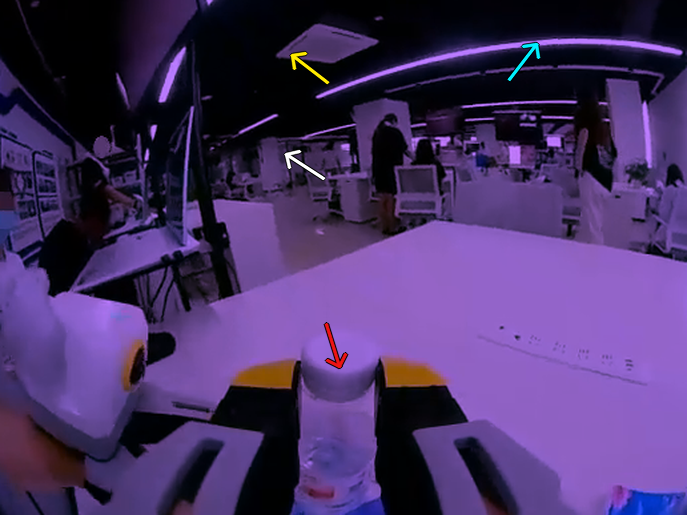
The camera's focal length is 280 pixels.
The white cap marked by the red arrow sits 0.10 m from the camera.
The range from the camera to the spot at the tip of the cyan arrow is 2.22 m.
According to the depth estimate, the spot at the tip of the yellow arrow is 2.67 m from the camera.
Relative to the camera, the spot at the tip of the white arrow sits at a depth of 5.29 m.
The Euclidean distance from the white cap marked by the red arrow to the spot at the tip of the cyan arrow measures 4.35 m.
